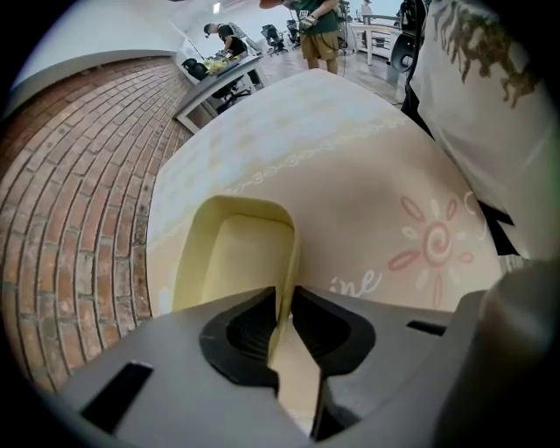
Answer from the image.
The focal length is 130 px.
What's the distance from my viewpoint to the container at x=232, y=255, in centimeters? Looks like 15.2 cm.
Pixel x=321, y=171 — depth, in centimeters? Around 14.8 cm.
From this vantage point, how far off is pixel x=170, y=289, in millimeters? 188 mm from the camera.
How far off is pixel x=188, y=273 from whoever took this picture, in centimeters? Pixel x=188, y=273 sits about 13.7 cm away.
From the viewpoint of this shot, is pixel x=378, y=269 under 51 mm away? No.
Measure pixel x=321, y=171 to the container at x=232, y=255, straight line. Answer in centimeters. They're about 14.6 cm apart.
